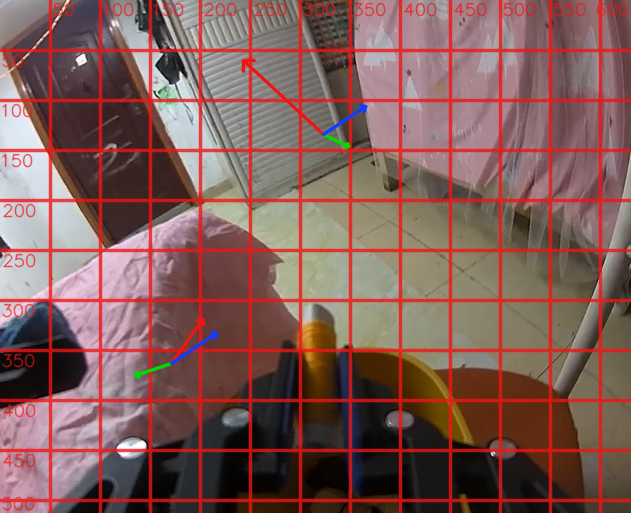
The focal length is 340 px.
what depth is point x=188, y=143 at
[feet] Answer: 7.7 ft, roughly.
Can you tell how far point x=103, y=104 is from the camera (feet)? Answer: Its depth is about 6.4 ft.
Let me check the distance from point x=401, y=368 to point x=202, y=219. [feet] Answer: Approximately 0.9 ft.
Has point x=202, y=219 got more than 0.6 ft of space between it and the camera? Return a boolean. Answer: true
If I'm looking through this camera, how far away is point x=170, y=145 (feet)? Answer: Depth: 7.5 ft.
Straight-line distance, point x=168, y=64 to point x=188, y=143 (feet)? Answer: roughly 2.8 ft
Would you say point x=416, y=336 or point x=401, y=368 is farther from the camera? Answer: The farther one is point x=416, y=336.
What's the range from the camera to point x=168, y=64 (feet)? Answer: The depth is 5.1 ft.
